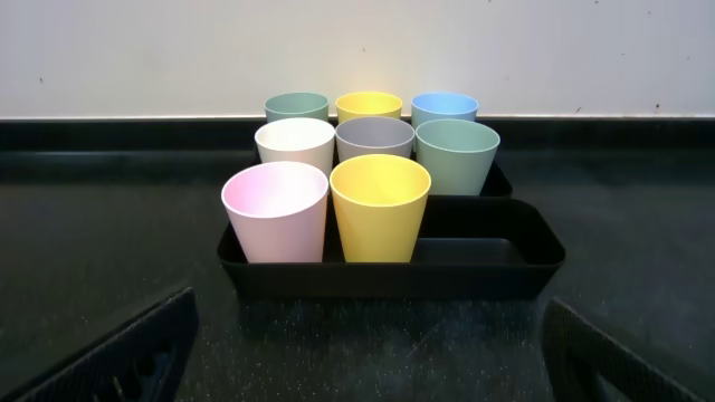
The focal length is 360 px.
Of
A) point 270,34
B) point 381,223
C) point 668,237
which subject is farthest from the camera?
point 270,34

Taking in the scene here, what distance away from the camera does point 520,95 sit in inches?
17.95

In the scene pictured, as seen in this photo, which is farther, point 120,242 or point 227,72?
point 227,72

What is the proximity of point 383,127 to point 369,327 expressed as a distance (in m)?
0.195

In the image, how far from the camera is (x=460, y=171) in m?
0.316

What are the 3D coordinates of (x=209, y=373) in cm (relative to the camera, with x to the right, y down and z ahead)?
(-9.1, 11.2, 23.5)

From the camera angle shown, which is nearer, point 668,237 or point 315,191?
point 315,191

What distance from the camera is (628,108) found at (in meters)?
0.463

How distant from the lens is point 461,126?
1.169 ft

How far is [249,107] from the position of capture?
1.566ft

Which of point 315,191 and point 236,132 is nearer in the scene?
point 315,191

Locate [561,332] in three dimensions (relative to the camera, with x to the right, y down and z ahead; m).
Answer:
(0.052, 0.032, 0.087)

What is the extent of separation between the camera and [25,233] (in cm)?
36.3

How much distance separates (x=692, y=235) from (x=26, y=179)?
74.7cm

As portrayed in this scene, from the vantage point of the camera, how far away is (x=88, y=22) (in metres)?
0.430

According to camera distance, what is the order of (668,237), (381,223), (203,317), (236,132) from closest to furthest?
(381,223), (203,317), (668,237), (236,132)

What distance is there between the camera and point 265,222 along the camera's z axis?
0.235 m

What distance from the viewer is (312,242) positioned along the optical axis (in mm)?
262

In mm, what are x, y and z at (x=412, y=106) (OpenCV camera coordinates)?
(69, -105, 396)

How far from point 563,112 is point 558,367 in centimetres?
46.8

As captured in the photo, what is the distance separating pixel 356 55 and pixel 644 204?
360 millimetres

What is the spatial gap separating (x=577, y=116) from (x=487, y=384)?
1.279ft

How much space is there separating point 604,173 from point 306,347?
417 millimetres
